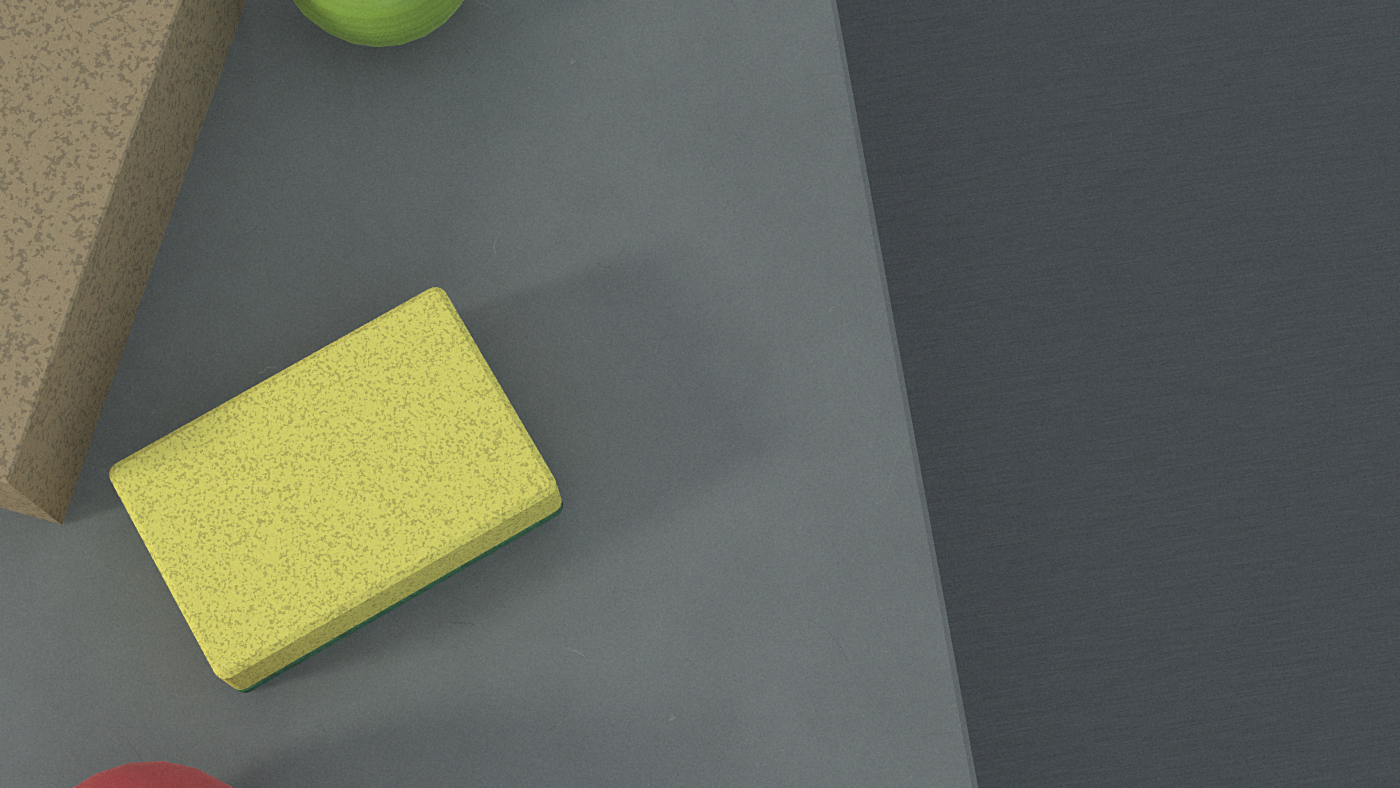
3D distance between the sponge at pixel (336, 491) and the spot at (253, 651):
5.2 centimetres
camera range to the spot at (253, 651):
73.3 centimetres
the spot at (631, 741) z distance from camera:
75.9 centimetres
